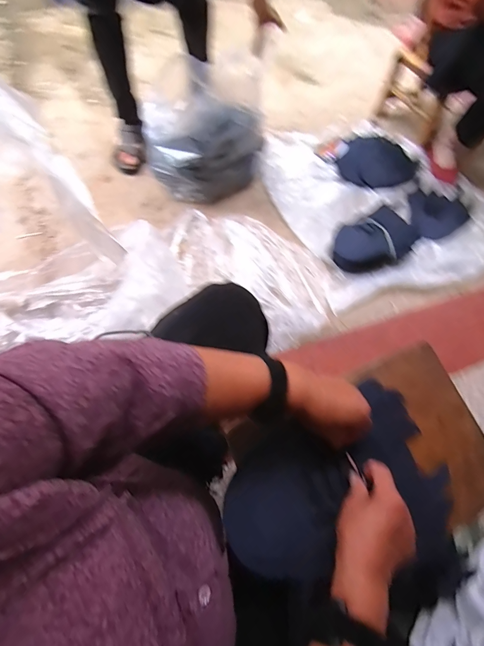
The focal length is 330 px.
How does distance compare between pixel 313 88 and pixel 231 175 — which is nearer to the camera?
pixel 231 175

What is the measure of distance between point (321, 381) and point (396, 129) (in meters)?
1.398

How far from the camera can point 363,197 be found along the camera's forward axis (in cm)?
117.6

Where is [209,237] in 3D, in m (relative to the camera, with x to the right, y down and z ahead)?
(-0.107, -0.280, 1.091)

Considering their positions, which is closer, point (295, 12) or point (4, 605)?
point (4, 605)

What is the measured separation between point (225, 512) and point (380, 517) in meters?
0.169

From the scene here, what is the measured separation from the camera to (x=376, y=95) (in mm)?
1443

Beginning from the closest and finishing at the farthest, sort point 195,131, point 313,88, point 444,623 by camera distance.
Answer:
point 444,623, point 195,131, point 313,88

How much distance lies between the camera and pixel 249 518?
1.251ft

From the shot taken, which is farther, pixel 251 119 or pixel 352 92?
pixel 352 92

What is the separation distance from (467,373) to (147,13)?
1.946 m

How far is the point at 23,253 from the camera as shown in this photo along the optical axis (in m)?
1.027

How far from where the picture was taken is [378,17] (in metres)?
1.698

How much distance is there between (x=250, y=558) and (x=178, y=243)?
893 millimetres

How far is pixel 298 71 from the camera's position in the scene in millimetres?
1459

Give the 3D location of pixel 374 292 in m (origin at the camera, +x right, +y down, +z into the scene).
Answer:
(0.402, -0.092, 1.002)

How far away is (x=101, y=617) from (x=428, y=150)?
5.322 feet

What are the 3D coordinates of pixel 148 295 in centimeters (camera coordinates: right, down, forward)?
(-20.0, -5.8, 70.8)

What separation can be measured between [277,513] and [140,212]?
3.338 feet

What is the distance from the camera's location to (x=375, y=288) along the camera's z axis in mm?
1012

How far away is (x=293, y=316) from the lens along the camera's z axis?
91.4cm

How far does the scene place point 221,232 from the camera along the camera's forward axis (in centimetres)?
105.5

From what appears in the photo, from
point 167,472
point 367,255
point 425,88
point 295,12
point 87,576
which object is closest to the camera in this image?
point 87,576
